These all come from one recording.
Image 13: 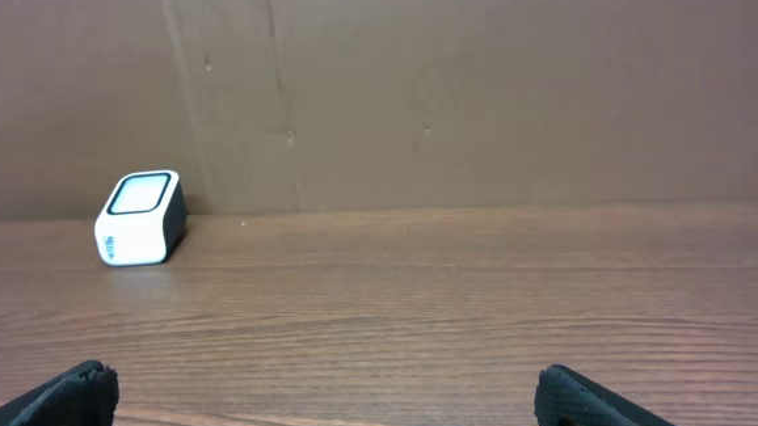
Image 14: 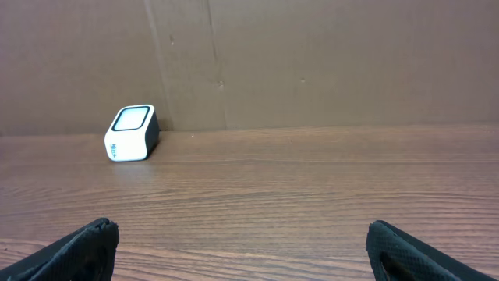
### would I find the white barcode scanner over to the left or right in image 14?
left

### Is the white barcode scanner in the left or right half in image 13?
left

